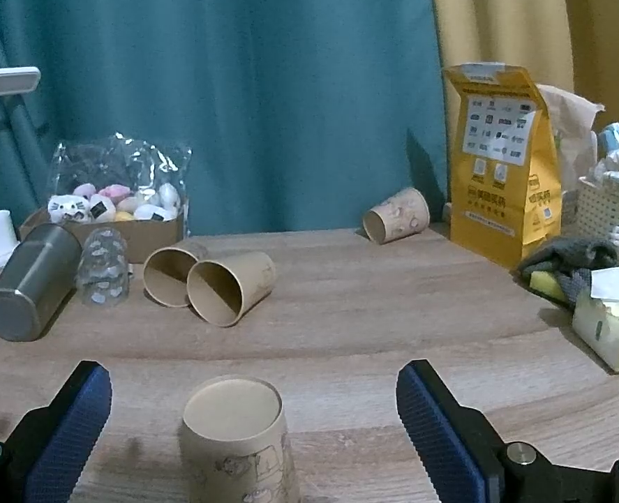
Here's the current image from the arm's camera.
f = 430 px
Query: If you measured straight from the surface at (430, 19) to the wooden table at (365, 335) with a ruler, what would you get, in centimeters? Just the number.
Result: 52.2
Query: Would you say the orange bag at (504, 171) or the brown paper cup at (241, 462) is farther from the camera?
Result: orange bag
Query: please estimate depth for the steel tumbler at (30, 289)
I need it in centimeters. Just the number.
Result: 37.6
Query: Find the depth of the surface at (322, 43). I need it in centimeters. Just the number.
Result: 59.3
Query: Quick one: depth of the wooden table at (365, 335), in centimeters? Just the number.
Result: 41.8
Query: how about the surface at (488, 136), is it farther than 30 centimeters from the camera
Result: yes
